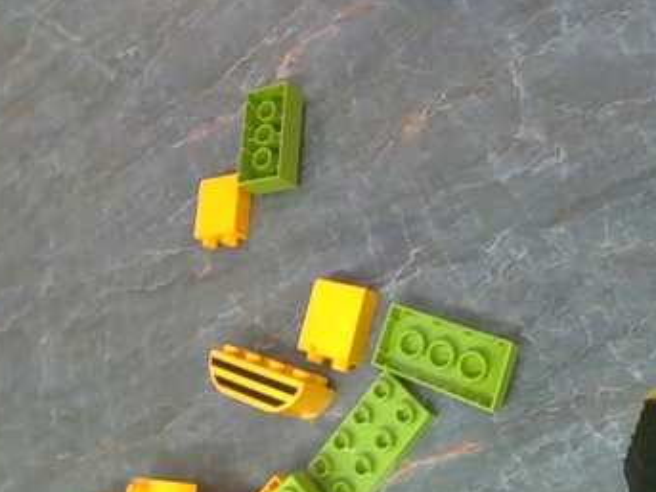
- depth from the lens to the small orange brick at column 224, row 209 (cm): 46.2
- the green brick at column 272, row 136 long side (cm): 6.9
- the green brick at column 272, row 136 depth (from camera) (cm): 45.1
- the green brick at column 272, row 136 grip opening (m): 0.038
